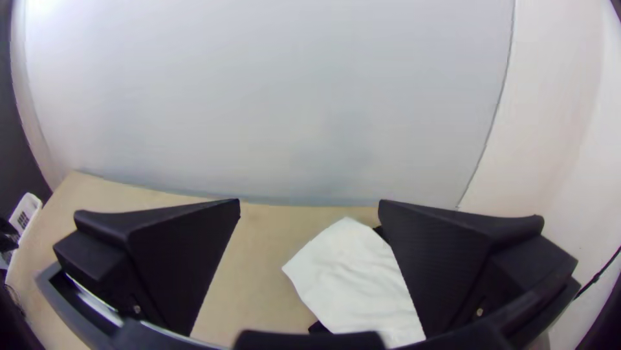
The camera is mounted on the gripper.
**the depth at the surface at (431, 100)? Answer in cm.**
It's roughly 41.6 cm from the lens.

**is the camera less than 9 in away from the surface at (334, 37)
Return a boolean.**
false

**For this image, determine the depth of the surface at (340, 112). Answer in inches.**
Roughly 17.1 in.

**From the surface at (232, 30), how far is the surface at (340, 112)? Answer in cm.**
Best guess: 26.4 cm.

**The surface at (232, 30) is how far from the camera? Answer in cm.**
Somewhere near 34.8 cm.

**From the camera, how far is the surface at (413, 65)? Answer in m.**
Close to 0.380 m.

